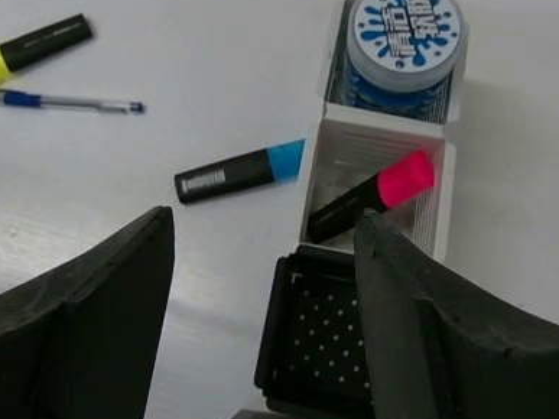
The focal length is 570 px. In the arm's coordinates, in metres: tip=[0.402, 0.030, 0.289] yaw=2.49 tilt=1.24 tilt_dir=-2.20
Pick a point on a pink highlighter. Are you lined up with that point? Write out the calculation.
Pink highlighter: pixel (402, 181)
Spot straight below the gripper: (287, 295)
Offset right in the image ≈ 0.069 m
Offset up in the image ≈ 0.071 m
Image right, in the arm's axes = (cos(yaw), sin(yaw)) = (cos(2.49), sin(2.49)) = (-0.795, 0.606)
Image up, in the arm's axes = (-sin(yaw), cos(yaw)) = (-0.606, -0.795)
Move = offset right × image right + offset up × image up = 0.069 × (-0.795, 0.606) + 0.071 × (-0.606, -0.795) = (-0.098, -0.015) m
Target = tip + move = (0.402, 0.030) + (-0.098, -0.015) = (0.304, 0.015) m
Length of the move = √((-0.098)² + (-0.015)²) = 0.099 m
Lined up (within 0.02 m)? 0.099 ≥ 0.02, so no
